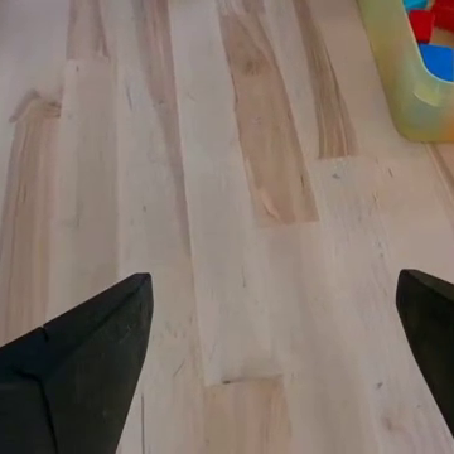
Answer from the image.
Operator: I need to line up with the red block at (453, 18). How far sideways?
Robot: 167 millimetres right.
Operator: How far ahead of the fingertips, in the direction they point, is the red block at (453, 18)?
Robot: 295 millimetres.
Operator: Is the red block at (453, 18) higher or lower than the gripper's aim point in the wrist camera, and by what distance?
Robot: 99 millimetres up.
